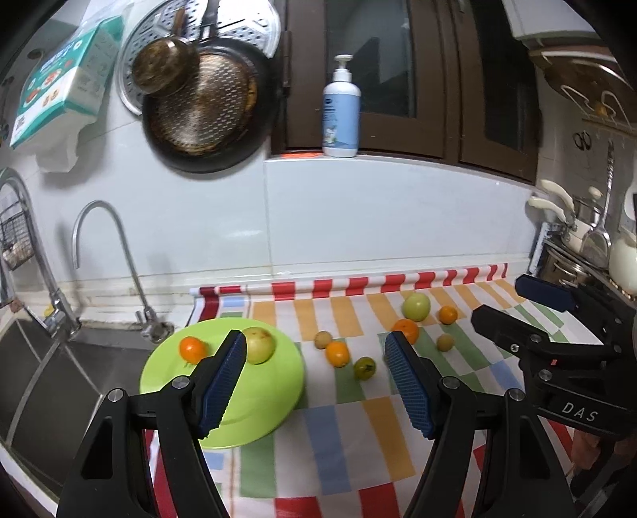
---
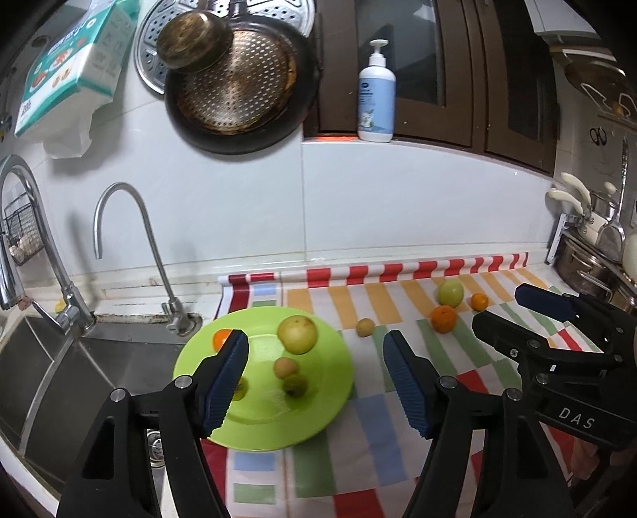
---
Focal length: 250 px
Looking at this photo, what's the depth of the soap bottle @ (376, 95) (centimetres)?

Roughly 30.1 cm.

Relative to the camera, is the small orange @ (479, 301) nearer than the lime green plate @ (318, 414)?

No.

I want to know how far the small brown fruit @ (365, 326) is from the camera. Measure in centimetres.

Roughly 32.6 cm.

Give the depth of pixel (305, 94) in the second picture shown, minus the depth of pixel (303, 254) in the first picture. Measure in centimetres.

-16.5 cm.

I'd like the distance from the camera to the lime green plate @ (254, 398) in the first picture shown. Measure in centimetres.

Roughly 25.6 cm.

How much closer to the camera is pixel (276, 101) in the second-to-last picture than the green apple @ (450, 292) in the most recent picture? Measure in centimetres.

6.7 cm.

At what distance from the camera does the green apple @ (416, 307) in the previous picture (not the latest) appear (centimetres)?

Roughly 37.6 cm.

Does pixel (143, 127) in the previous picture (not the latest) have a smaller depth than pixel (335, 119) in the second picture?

Yes.

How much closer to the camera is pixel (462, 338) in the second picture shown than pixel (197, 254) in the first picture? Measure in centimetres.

9.2 cm.

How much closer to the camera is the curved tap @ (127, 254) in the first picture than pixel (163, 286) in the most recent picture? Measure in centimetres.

12.4 cm.

